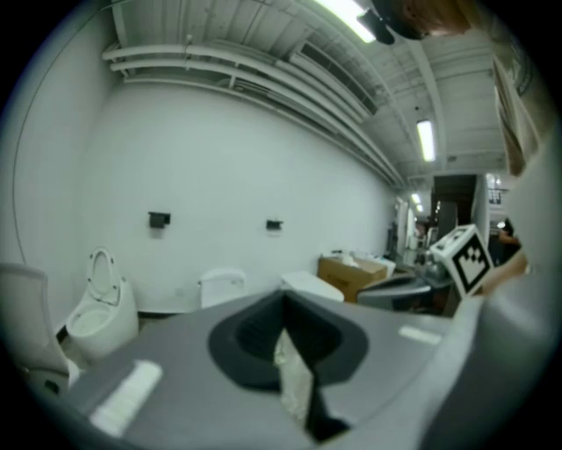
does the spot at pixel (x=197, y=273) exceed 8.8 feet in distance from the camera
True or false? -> false
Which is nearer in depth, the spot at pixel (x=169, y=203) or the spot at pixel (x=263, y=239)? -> the spot at pixel (x=169, y=203)
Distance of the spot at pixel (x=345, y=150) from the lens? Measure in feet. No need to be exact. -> 7 feet
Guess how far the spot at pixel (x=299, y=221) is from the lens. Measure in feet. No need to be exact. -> 6 feet
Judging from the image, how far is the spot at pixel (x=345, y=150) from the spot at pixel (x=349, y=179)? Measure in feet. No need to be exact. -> 2 feet
